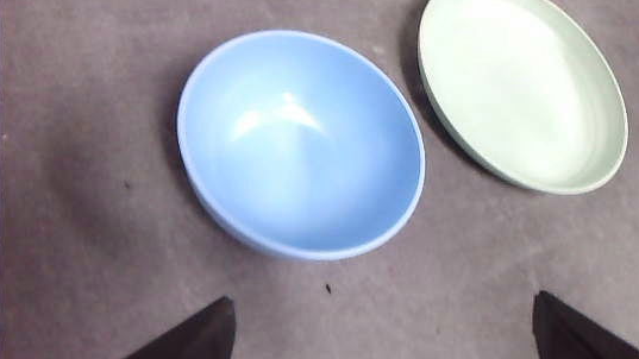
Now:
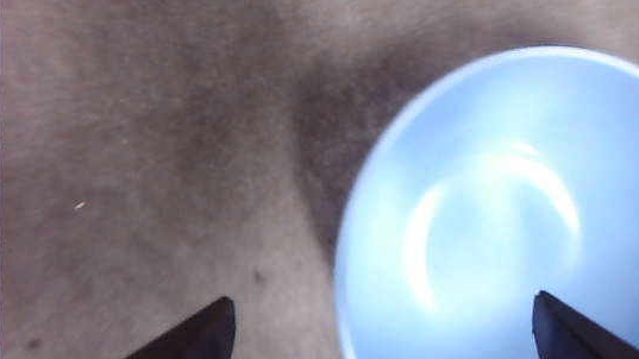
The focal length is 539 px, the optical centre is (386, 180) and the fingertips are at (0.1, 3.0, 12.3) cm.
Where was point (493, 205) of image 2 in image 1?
[278, 134]
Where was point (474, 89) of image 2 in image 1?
[254, 52]
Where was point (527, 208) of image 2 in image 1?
[300, 136]
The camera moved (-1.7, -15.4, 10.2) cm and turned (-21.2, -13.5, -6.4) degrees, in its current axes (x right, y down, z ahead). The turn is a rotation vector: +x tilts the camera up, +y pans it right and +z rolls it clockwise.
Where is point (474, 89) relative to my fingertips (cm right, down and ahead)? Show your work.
Match in image 1: (254, 52)
Lens distortion: small
Without the rotation = (254, 52) rotated by (21.2, 13.5, 6.4) degrees = (403, -193)
Parallax in y = -193 - 89 = -282 px
Pixels from centre = -193 - 180 = -373 px
Depth = (focal length × move down - pixels from centre × move ahead) / parallax = (539 × (-15.4) - (-373) × 10.2) / (-282) = (-8300.6 - (-3804.6)) / (-282) = -4496 / (-282) = 15.9 cm
Right of the camera = (x - centre x) × depth / focal length = (474 - 386) × 15.9 / 539 = 2.6 cm
Down from the camera = (y - centre y) × depth / focal length = (89 - 180) × 15.9 / 539 = -2.7 cm
Offset = (right, down, depth) - fingertips = (2.6, -2.7, 15.9) - (0.1, 3.0, 12.3) = (2.5, -5.7, 3.6) cm
Between the fingers? no
